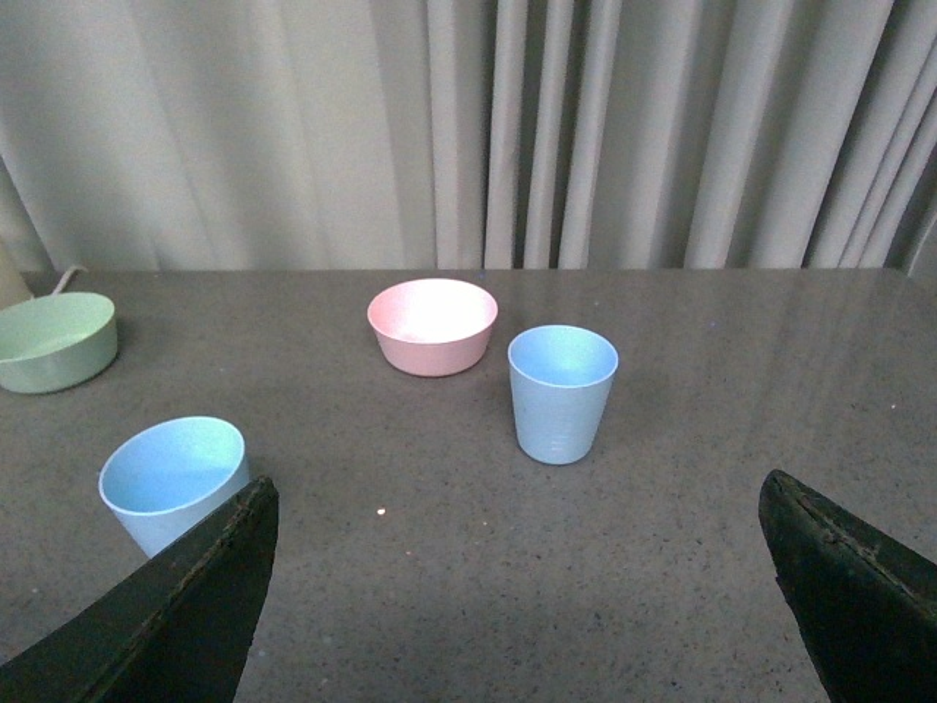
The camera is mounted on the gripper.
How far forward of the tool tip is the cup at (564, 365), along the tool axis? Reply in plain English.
Approx. 30.9 centimetres.
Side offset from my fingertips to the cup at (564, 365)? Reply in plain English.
Estimate: 6.4 centimetres to the right.
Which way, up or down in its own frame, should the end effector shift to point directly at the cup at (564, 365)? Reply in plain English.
It's down.
